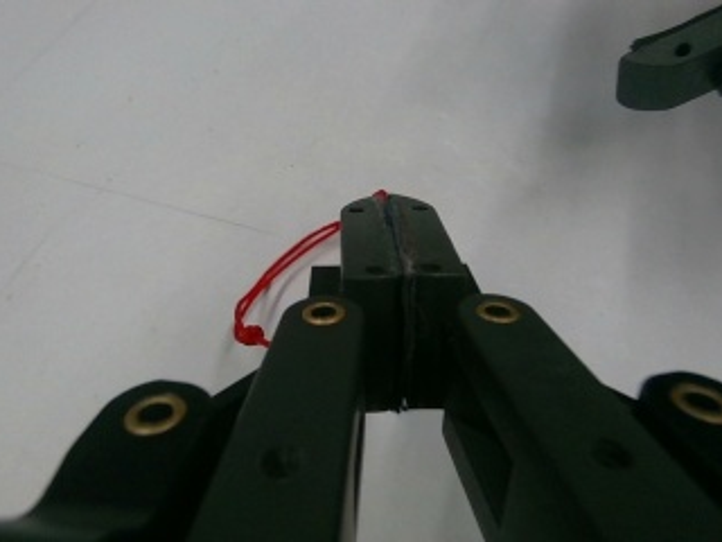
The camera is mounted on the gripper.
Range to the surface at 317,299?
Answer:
Maybe 8.0 centimetres.
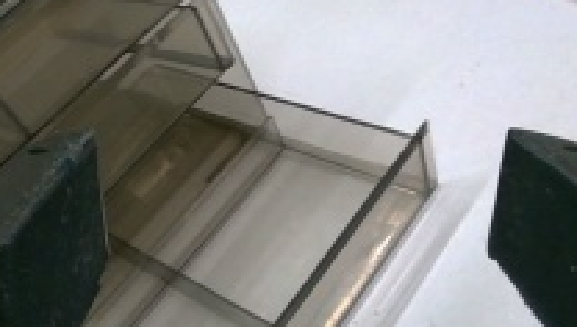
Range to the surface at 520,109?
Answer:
Maybe 22.4 centimetres.
